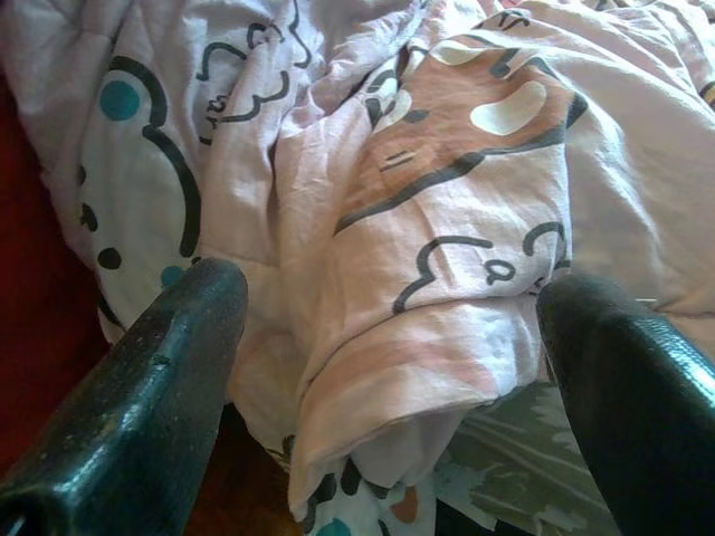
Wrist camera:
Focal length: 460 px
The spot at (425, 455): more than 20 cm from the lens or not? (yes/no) yes
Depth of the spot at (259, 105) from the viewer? That's 29.5 cm.
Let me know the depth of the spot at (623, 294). It's roughly 8.3 cm from the lens.
